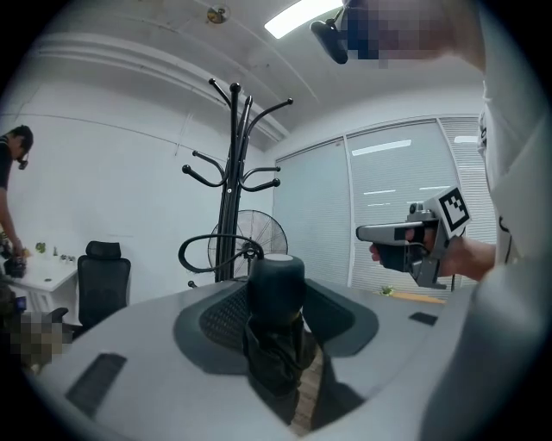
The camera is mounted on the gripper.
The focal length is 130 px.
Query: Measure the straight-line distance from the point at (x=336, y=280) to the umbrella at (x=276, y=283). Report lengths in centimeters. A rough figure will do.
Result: 145
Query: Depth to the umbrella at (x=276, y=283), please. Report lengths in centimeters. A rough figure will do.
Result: 8
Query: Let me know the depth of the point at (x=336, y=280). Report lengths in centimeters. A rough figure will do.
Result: 123
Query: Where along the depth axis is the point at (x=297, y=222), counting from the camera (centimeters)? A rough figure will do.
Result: 162
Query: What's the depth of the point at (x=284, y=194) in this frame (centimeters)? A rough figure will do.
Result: 182
